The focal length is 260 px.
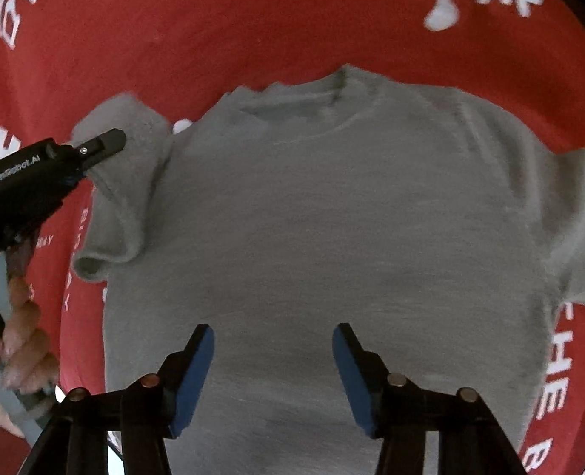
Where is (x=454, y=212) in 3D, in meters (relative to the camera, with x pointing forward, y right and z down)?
(0.151, 0.108, -0.019)

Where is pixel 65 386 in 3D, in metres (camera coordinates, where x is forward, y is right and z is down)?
(0.306, -0.447, 0.284)

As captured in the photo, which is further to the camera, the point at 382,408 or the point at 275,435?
the point at 275,435

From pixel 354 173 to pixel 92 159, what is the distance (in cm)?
18.5

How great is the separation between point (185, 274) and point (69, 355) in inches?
14.54

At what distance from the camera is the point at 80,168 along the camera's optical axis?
4.91 inches

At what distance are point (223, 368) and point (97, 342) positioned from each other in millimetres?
258

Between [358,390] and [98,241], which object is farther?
[98,241]

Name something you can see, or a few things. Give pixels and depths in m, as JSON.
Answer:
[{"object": "small grey T-shirt", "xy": [321, 237], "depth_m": 0.179}]

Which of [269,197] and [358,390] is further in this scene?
[269,197]

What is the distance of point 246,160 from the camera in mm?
224

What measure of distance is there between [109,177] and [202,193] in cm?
9.0

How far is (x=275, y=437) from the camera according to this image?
0.438 feet

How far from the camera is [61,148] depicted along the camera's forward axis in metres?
0.106

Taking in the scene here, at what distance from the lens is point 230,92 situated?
262mm

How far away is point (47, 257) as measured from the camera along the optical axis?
446 mm

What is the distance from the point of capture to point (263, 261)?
18.7cm

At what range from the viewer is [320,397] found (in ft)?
0.460
